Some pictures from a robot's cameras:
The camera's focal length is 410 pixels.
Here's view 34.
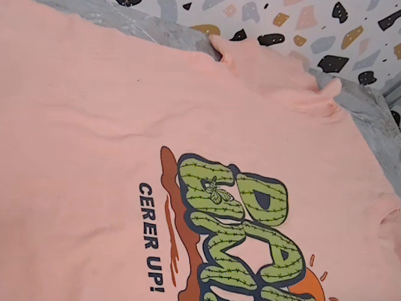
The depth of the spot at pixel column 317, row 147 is 0.621 m.
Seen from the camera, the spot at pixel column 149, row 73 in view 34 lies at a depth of 0.497 m.
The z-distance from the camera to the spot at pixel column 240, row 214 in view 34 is 0.451 m.
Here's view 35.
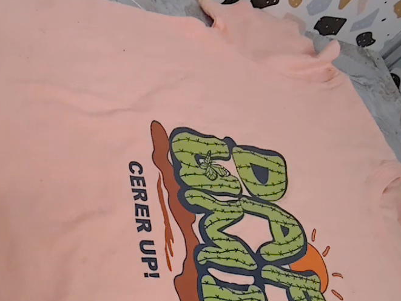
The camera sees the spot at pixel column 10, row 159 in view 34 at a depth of 0.326 m.
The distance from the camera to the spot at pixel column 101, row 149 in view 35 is 0.358 m.
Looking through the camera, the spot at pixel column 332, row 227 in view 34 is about 0.537 m away.
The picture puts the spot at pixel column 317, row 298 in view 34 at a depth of 0.452 m.
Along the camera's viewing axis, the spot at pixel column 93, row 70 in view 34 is 0.446 m out.
